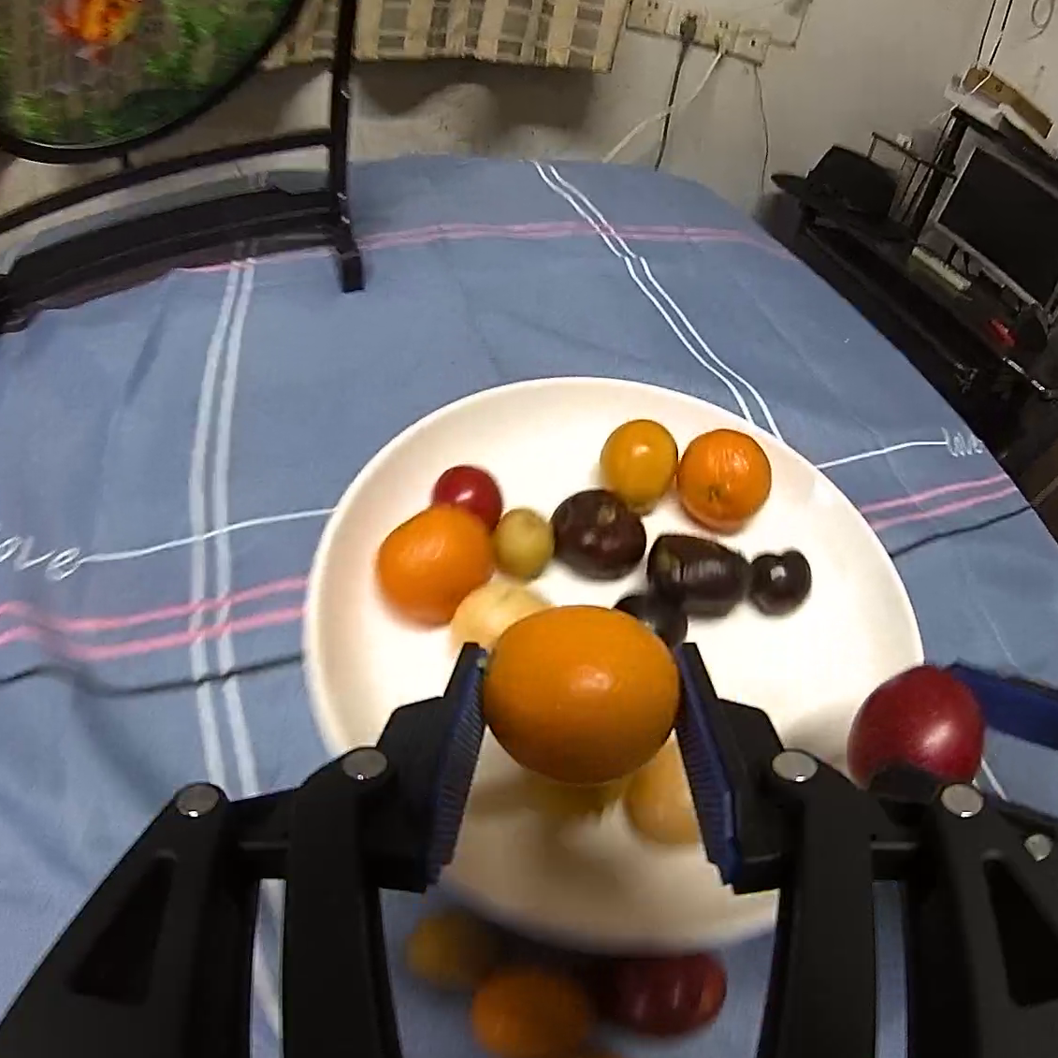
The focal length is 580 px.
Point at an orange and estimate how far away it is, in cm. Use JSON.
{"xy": [579, 686], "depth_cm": 9.8}
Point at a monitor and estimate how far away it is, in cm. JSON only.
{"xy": [1026, 234], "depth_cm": 92.3}
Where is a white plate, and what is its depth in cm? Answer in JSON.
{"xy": [585, 884], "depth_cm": 15.7}
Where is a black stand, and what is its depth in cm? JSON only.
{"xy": [148, 242], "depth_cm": 31.2}
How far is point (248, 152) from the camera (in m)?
0.310
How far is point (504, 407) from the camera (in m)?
0.271
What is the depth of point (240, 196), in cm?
33.5
